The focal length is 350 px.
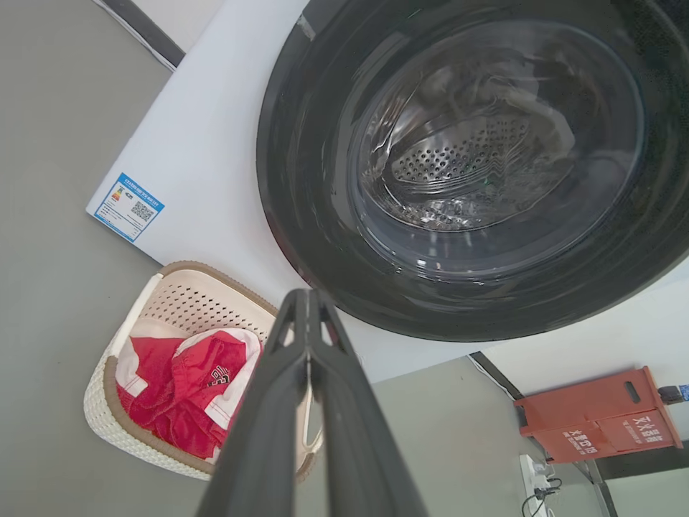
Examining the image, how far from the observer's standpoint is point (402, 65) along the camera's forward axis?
337 mm

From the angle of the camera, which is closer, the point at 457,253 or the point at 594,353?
the point at 457,253

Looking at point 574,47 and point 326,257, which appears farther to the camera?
point 326,257

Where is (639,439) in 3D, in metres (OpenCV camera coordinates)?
(0.967, 0.593, 1.203)

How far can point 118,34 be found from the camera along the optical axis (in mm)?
723

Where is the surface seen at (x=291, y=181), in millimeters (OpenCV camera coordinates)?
(-63, -91, 403)

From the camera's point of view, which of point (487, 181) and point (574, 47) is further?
point (487, 181)

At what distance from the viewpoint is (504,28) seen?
310 mm

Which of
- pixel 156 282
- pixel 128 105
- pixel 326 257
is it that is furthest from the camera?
pixel 128 105

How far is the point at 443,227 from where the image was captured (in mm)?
507

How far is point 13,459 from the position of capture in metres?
0.333

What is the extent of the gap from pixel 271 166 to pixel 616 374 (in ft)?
4.618

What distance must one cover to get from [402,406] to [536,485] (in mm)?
759

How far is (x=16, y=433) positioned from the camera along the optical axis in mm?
344

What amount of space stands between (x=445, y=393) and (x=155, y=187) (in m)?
1.008

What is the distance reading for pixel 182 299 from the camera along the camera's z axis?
49.2 centimetres

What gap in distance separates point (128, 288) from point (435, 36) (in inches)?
20.44

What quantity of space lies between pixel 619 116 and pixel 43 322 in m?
0.687

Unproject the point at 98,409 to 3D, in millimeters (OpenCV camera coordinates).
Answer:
(-253, 157, 338)

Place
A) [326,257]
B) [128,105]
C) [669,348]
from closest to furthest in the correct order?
[326,257], [128,105], [669,348]

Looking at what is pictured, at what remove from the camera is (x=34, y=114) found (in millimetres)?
504

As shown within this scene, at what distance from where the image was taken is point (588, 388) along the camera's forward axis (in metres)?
1.278

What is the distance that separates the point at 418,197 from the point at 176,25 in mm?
729
